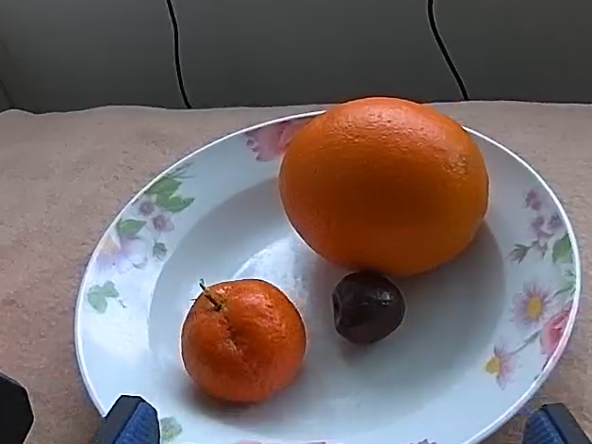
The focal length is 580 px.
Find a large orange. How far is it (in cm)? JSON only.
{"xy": [382, 181], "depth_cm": 18.2}
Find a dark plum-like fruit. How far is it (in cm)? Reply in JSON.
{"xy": [367, 301], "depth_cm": 19.2}
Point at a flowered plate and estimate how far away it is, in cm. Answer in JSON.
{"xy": [377, 416], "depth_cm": 17.1}
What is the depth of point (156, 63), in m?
0.485
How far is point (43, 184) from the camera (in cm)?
31.0
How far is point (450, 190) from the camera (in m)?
0.183
